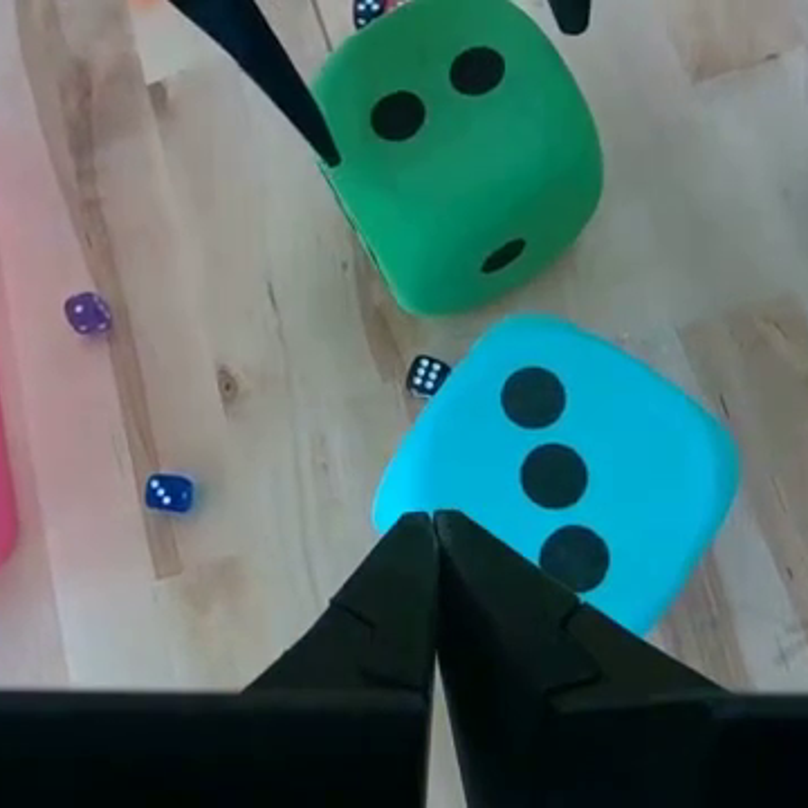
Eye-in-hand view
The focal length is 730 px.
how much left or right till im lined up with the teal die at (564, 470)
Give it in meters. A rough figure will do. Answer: right 0.04 meters
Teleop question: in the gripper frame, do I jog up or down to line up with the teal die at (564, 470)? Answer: down
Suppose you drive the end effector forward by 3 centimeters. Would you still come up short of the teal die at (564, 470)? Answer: yes
